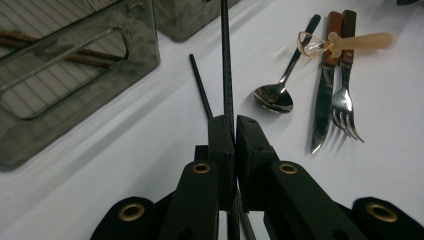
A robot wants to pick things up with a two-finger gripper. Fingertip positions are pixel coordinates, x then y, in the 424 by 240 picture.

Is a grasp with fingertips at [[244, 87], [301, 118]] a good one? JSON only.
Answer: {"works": true}

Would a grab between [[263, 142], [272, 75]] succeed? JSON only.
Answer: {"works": false, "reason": "slips"}

